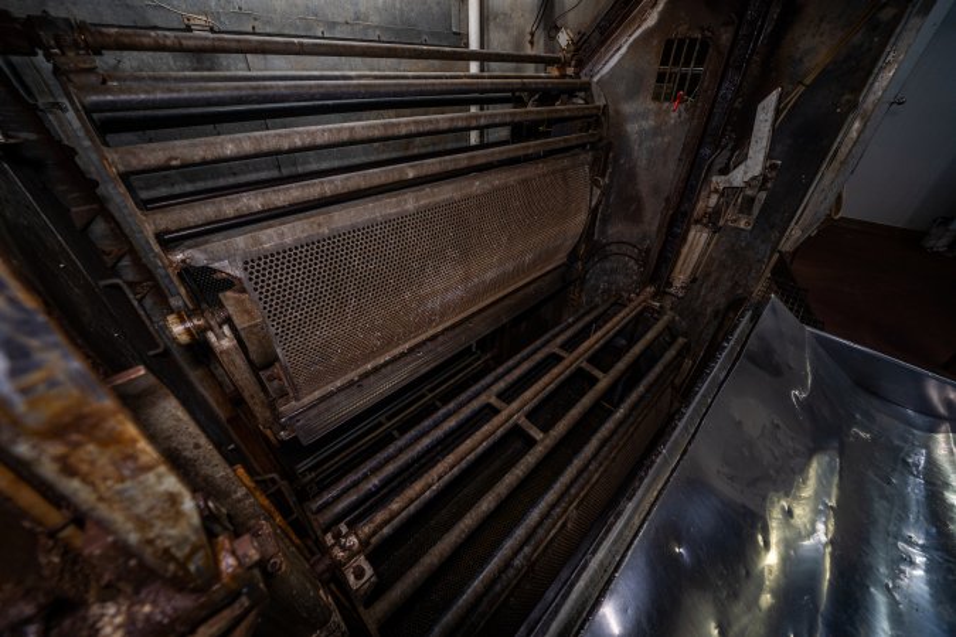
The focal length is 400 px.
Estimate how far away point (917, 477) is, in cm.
137.0
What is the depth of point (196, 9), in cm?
163.8
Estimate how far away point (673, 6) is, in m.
1.693
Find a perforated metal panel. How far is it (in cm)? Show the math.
Location: (411, 269)
Endpoints: (272, 331), (587, 196)
Apparent size = √((587 - 272)² + (331 - 196)²) = 343 px
True size ≈ 123.3 cm
Depth = focal length × true size / apparent size = 400 × 123.3 / 343 = 143.8 cm
